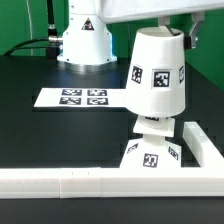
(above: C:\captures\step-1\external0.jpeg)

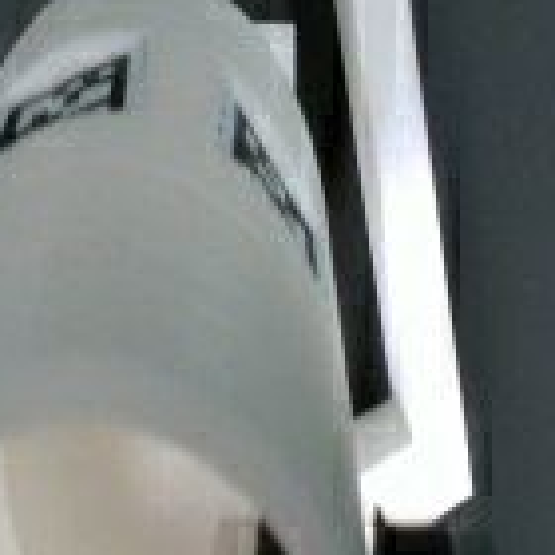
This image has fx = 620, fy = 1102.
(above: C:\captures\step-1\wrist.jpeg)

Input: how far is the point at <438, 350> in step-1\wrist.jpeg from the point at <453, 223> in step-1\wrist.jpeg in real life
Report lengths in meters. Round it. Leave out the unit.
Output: 0.04
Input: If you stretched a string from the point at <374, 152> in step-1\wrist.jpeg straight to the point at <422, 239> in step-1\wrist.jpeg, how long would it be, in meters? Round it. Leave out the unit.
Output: 0.03
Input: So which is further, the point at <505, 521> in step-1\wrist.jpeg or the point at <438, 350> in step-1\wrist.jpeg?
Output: point at <505, 521> in step-1\wrist.jpeg
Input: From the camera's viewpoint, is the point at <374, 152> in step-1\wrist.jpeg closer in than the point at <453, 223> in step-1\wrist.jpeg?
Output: yes
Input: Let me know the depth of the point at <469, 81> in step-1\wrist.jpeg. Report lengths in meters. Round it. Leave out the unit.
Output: 0.26
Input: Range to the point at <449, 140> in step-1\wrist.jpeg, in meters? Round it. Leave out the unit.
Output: 0.26
